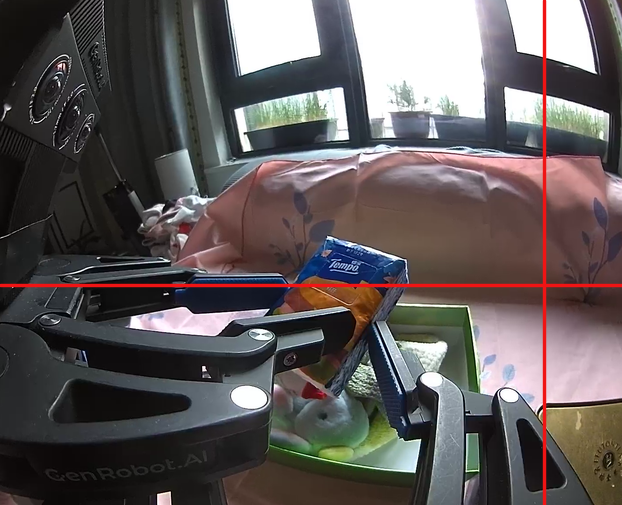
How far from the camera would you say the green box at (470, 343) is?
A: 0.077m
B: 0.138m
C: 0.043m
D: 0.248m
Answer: D
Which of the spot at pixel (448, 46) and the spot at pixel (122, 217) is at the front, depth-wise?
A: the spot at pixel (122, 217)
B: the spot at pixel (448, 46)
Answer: B
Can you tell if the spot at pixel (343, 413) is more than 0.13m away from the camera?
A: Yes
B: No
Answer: A
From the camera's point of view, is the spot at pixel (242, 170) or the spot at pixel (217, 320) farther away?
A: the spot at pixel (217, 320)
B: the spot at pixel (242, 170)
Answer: B
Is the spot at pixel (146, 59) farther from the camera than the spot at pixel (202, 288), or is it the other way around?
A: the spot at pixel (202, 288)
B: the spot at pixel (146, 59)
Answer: B
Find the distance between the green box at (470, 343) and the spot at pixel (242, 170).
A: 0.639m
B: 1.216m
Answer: A
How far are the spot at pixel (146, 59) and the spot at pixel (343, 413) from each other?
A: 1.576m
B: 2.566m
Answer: A
